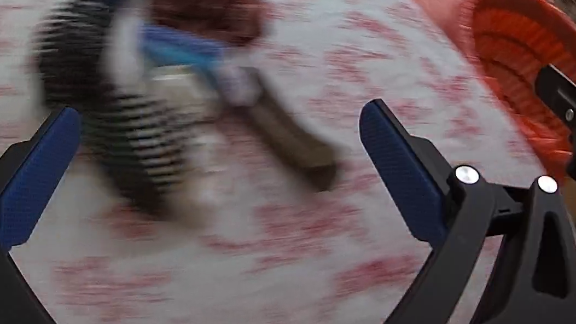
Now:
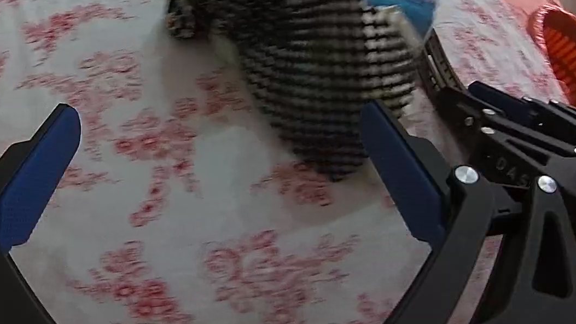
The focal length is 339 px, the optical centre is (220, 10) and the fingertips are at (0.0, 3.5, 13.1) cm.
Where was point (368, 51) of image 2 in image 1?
[128, 123]
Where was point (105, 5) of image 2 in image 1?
[6, 85]
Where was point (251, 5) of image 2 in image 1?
[79, 83]
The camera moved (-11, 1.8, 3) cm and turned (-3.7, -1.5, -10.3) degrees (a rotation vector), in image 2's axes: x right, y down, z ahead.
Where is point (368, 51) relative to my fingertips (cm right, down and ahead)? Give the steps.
Same point in image 1: (128, 123)
Lens distortion: small
Without the rotation = (128, 123) rotated by (3.7, 1.5, 10.3) degrees = (123, 82)
Shift in x = 123 - 368 = -245 px
Pixels from centre = 123 - 220 = -97 px
Depth = (focal length × move right - pixels from centre × move ahead) / shift = (339 × (-11) - (-97) × 3) / (-245) = (-3729 - (-291)) / (-245) = -3438 / (-245) = 14.0 cm
Right of the camera ≈ 6.6 cm
Down from the camera ≈ 1.8 cm
From the fingertips = (right, down, depth) - fingertips = (6.6, 1.8, 14.0) - (0.0, 3.5, 13.1) = (6.6, -1.7, 0.9) cm
Is that point where the fingertips would close? no
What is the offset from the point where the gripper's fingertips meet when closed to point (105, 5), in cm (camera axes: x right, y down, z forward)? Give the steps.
Same point in image 1: (6, 85)
Lens distortion: too large to triangulate
Depth by eye ≈ 22.2 cm
Right of the camera ≈ -7.8 cm
Down from the camera ≈ -0.3 cm
From the fingertips = (right, down, depth) - fingertips = (-7.8, -0.3, 22.2) - (0.0, 3.5, 13.1) = (-7.8, -3.8, 9.1) cm
Is that point where the fingertips would close? no
